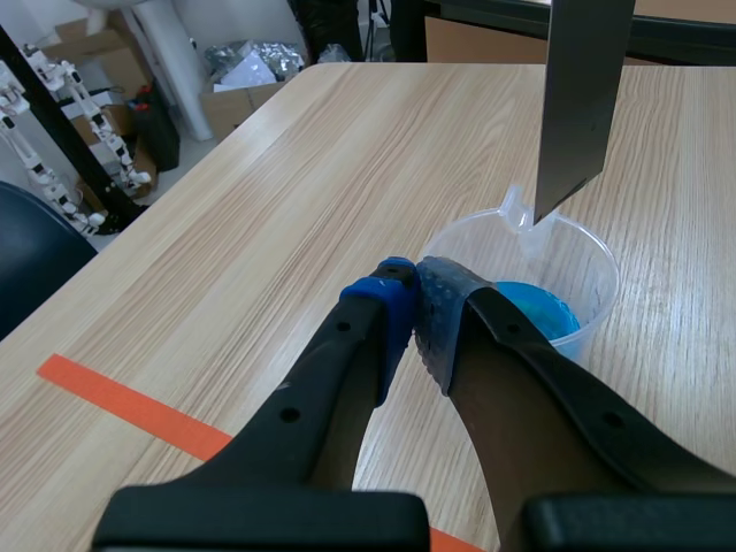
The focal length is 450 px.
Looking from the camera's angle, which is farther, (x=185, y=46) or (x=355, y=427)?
(x=185, y=46)

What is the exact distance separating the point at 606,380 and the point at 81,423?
1.122 feet

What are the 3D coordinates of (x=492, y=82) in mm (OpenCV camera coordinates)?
(145, -243, 541)

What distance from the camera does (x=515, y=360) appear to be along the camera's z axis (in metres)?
0.079

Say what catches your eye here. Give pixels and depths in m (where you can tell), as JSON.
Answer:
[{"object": "plate", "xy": [581, 104], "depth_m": 0.140}, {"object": "beaker", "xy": [581, 246]}]

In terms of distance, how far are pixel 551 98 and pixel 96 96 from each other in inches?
92.57

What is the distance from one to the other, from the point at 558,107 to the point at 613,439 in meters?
0.105

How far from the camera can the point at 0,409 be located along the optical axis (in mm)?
326

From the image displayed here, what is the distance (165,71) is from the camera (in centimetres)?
211.1

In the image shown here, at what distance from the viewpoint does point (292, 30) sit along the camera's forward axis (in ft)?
7.331

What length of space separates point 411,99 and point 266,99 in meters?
1.704

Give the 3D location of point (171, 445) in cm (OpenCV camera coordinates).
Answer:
(-12.7, 10.2, 28.4)

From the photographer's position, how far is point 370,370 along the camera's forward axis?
94 mm

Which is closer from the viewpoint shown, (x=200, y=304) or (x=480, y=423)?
(x=480, y=423)

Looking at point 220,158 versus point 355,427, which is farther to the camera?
point 220,158

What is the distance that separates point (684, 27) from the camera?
0.522m

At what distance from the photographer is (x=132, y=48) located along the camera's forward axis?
2.083m

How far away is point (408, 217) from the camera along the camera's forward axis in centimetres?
39.6
